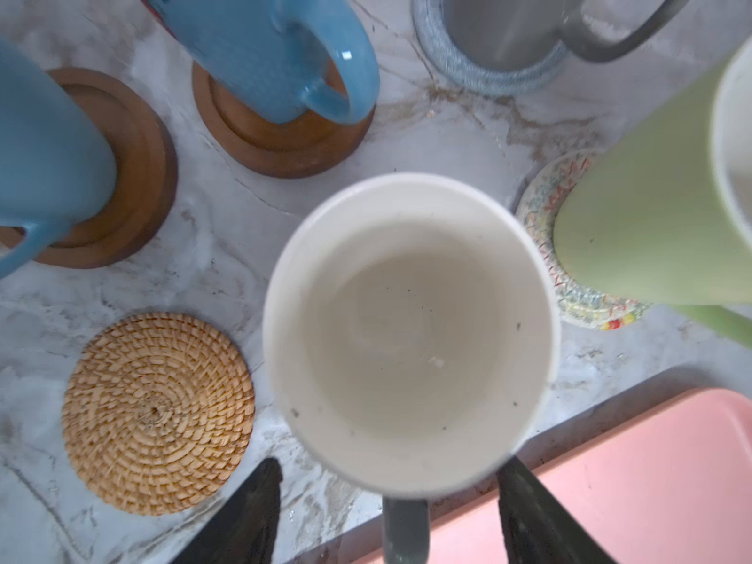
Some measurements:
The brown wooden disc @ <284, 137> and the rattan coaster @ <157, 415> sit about 6.2 inches from each other.
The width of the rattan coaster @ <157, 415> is 3.9 inches.
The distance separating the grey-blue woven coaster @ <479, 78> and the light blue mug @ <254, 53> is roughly 5.2 inches.
